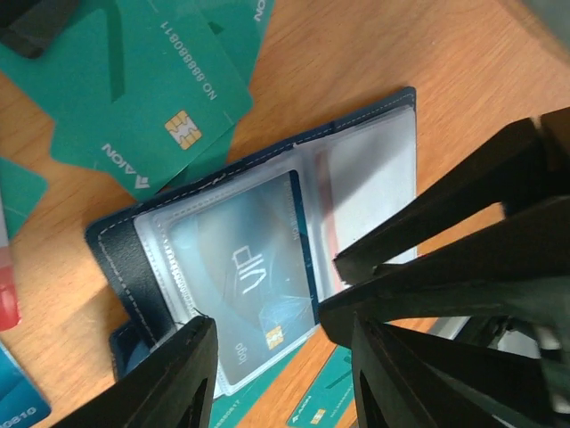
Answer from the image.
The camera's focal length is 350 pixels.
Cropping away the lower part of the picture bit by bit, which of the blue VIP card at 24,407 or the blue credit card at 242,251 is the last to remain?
the blue credit card
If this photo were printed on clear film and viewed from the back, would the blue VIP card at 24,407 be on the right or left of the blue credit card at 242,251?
right
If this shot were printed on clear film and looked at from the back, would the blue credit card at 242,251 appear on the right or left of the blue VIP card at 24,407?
left
